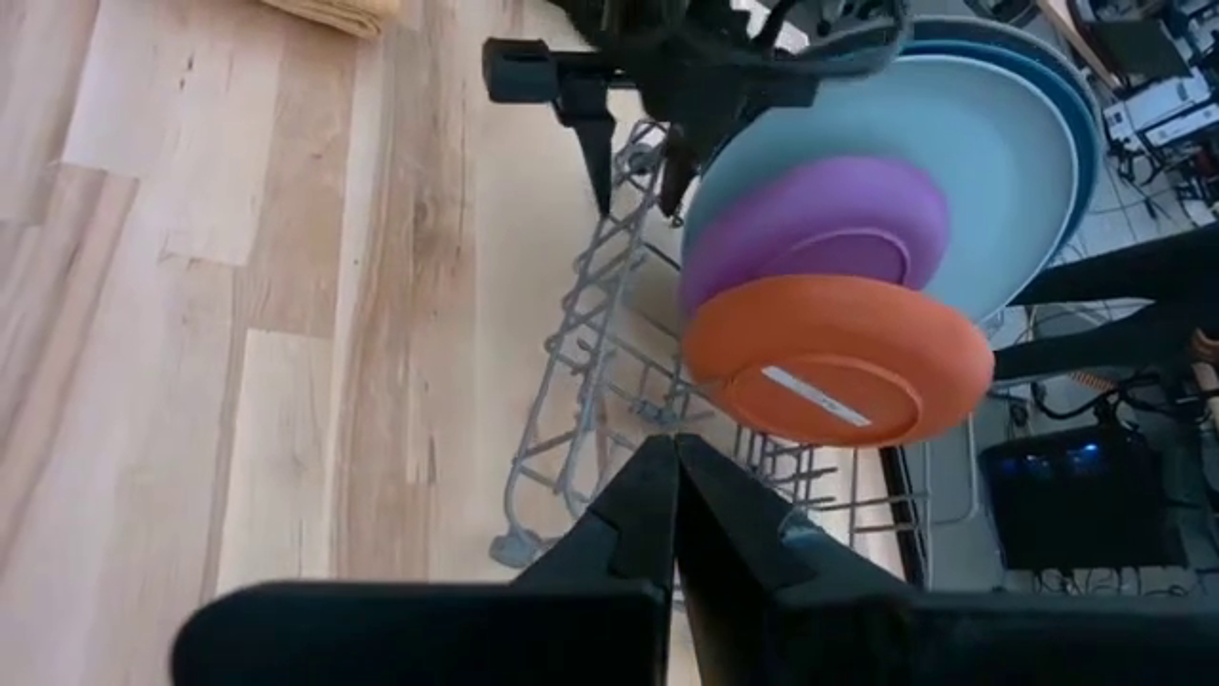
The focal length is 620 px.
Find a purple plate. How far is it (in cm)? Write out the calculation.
Location: (848, 218)
Edges: (695, 244), (946, 215)
Apparent span = √((946 - 695)² + (244 - 215)²) = 253 px
Actual span ≈ 14.1 cm
Distance from the camera = focal length · actual span / apparent span = 620 · 14.1 / 253 = 34.6 cm
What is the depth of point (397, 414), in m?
0.359
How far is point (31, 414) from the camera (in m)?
0.266
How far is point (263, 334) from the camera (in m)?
0.330
